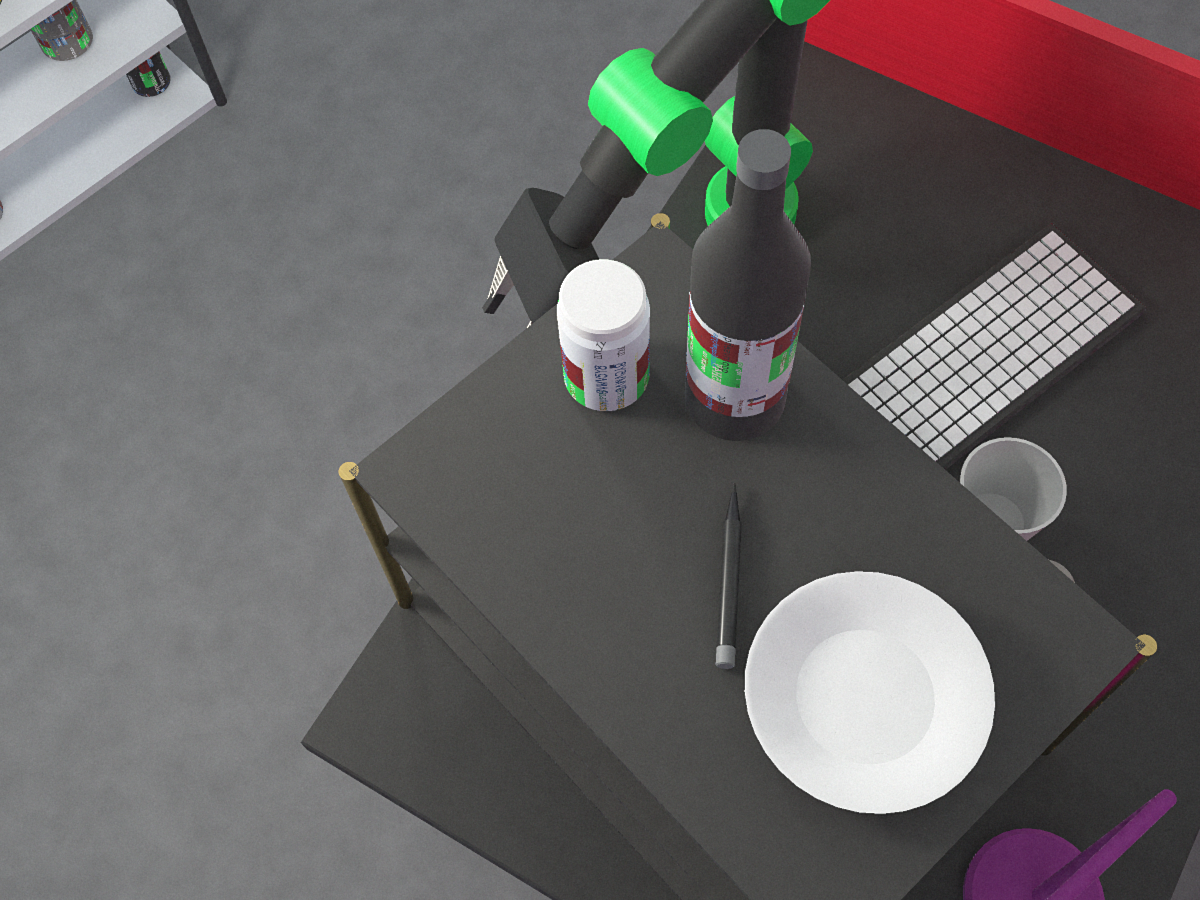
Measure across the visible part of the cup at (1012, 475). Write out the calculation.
Real size: about 9.0 cm
Edge pixels: (979, 446), (1057, 514)
Size in the image = sqrt((1057 - 979)^2 + (514 - 446)^2) = 103 px
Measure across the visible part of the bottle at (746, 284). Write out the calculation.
Real size: about 7.3 cm
Edge pixels: (691, 274), (805, 295)
Size in the image = sqrt((805 - 691)^2 + (295 - 274)^2) = 116 px
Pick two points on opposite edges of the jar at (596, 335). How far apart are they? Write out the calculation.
Real size: about 6.3 cm
Edge pixels: (559, 335), (649, 335)
Size in the image = 649 - 559 = 90 px
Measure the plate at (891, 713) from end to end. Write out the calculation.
Real size: about 16.6 cm
Edge pixels: (780, 602), (959, 782)
Size in the image = sqrt((959 - 780)^2 + (782 - 602)^2) = 254 px
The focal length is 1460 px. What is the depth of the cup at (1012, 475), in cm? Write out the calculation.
Depth = focal length * real size / size in the image = 1460 * 9.0 / 103 = 127.6 cm
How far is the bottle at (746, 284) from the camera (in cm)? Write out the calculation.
Depth = focal length * real size / size in the image = 1460 * 7.3 / 116 = 91.9 cm
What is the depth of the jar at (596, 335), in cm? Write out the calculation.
Depth = focal length * real size / size in the image = 1460 * 6.3 / 90 = 102.2 cm
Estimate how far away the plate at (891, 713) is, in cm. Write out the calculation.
Depth = focal length * real size / size in the image = 1460 * 16.6 / 254 = 95.4 cm
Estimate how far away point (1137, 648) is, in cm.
100.8
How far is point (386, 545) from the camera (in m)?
1.206
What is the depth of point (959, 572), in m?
1.035
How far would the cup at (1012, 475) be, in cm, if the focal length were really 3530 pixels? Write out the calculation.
Depth = focal length * real size / size in the image = 3530 * 9.0 / 103 = 308.4 cm
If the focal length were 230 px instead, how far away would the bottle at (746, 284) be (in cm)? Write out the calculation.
Depth = focal length * real size / size in the image = 230 * 7.3 / 116 = 14.5 cm
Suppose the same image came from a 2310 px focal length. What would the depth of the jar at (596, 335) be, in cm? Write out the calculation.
Depth = focal length * real size / size in the image = 2310 * 6.3 / 90 = 161.7 cm
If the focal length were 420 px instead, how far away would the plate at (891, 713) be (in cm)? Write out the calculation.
Depth = focal length * real size / size in the image = 420 * 16.6 / 254 = 27.4 cm
